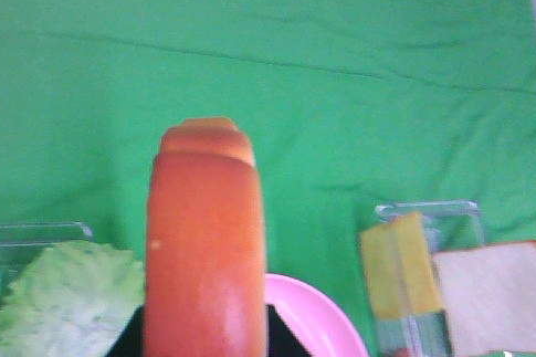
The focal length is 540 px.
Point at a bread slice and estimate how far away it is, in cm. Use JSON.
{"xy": [498, 287], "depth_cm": 51.7}
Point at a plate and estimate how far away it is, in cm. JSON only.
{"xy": [309, 313], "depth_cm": 45.6}
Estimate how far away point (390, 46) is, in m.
0.645
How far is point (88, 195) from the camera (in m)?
0.412
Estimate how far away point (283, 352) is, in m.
0.094
